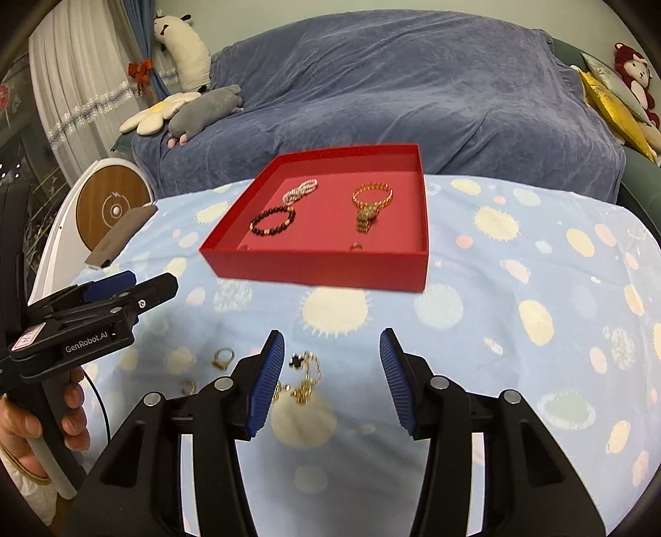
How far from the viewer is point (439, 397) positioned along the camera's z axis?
0.07 m

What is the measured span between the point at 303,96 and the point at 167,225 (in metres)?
0.91

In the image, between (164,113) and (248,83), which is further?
(248,83)

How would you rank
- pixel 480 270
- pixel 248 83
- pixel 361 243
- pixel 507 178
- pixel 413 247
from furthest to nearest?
pixel 248 83
pixel 507 178
pixel 361 243
pixel 413 247
pixel 480 270

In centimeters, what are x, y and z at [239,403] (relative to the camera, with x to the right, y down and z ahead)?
(-2.9, 4.3, 7.0)

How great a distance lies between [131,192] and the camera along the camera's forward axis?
0.91 m

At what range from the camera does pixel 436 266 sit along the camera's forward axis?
0.24 meters

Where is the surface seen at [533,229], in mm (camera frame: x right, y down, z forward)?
(259, -50, 246)

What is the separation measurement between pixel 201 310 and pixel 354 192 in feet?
0.82

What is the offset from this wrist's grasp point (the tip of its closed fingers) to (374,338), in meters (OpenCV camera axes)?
(0.035, 0.022, 0.075)

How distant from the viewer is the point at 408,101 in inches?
27.41

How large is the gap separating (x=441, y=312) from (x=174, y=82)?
2188mm

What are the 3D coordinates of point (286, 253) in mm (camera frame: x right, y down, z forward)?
(-40, -14, 224)

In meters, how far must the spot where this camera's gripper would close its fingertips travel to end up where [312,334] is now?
0.09

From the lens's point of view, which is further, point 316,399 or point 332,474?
point 316,399

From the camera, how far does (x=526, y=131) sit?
532 mm

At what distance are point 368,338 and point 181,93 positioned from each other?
67.50 inches

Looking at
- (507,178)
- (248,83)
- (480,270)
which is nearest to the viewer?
(480,270)

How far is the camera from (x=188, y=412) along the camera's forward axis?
64mm

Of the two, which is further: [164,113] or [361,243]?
[164,113]

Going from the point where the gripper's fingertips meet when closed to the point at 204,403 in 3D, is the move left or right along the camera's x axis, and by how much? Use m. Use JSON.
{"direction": "left", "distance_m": 0.040}

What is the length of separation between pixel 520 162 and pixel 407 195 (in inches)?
23.54

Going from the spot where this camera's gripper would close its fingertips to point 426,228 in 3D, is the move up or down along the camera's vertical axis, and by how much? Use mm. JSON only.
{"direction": "up", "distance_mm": 71}

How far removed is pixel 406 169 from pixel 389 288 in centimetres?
23.2

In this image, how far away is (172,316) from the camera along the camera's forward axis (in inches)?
10.25

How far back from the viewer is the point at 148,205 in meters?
0.50

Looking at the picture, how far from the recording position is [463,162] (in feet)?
2.15
